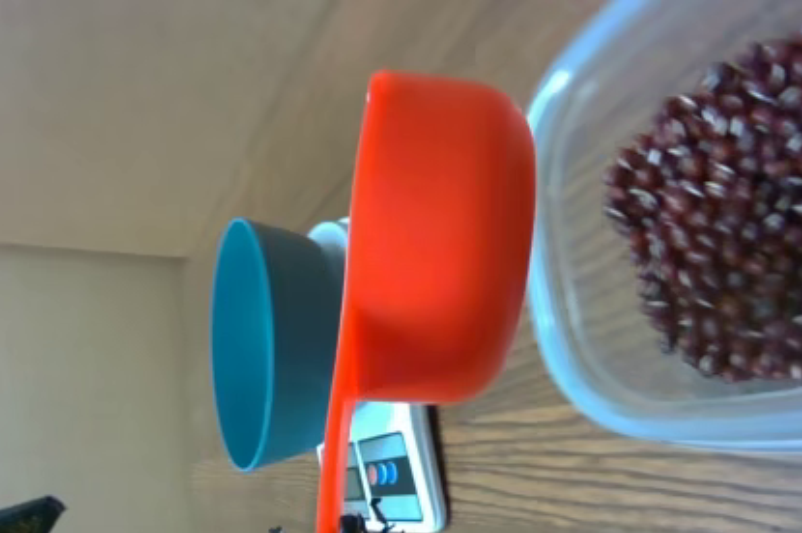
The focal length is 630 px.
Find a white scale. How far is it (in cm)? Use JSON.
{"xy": [393, 454], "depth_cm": 39.3}
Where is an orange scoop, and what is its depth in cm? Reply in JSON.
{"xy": [443, 190], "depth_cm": 9.5}
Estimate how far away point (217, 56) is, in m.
0.62
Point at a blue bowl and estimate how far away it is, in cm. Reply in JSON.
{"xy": [277, 308], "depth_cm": 34.3}
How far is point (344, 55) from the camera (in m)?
0.51
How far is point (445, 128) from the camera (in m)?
0.10
